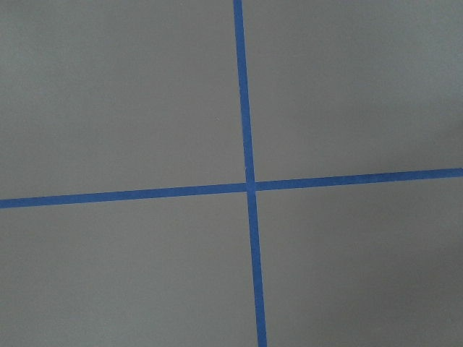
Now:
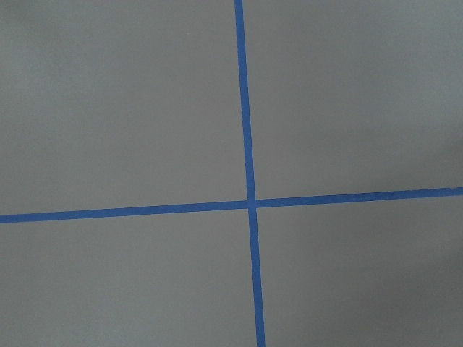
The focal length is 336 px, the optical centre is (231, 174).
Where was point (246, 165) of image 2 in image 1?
[244, 145]
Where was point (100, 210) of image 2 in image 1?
[89, 194]
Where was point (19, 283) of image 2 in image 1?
[4, 272]
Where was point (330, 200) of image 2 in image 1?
[335, 182]
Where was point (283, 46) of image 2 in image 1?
[283, 18]
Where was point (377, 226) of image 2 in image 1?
[384, 209]
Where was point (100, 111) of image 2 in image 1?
[88, 89]
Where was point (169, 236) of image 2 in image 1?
[163, 222]
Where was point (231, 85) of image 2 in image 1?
[228, 60]
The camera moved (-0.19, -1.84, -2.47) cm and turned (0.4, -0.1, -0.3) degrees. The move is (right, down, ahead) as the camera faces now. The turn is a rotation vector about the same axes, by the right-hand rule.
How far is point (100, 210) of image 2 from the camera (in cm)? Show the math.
Same point in image 1: (89, 194)
Lens distortion: small
With the camera's turn undone = (89, 194) rotated by (-0.4, 0.1, 0.3) degrees = (90, 196)
Shift in y = 196 - 210 = -14 px
Pixels from centre = 196 - 174 = 22 px
Depth = (focal length × move down - pixels from centre × move ahead) / shift = (336 × (-1.84) - 22 × (-2.47)) / (-14) = (-618.24 - (-54.34)) / (-14) = -563.9 / (-14) = 40.3 cm
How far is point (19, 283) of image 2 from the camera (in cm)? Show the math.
Same point in image 1: (4, 272)
Lens distortion: small
With the camera's turn undone = (4, 272) rotated by (-0.4, 0.1, 0.3) degrees = (4, 273)
Shift in x = 4 - 19 = -15 px
Pixels from centre = 4 - 231 = -227 px
Depth = (focal length × move right - pixels from centre × move ahead) / shift = (336 × (-0.19) - (-227) × (-2.47)) / (-15) = (-63.84 - 560.69) / (-15) = -624.53 / (-15) = 41.6 cm
